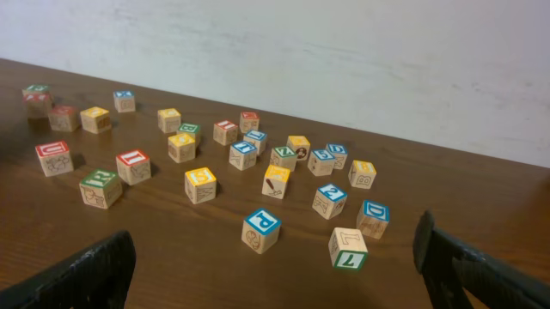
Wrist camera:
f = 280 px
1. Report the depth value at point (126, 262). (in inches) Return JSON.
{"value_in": 3.4}
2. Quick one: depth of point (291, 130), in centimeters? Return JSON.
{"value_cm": 56.6}
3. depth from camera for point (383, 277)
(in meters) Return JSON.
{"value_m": 0.299}
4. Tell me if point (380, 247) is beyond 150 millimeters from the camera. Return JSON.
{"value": true}
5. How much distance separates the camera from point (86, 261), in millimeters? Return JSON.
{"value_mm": 70}
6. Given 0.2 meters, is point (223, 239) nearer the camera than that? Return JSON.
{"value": false}
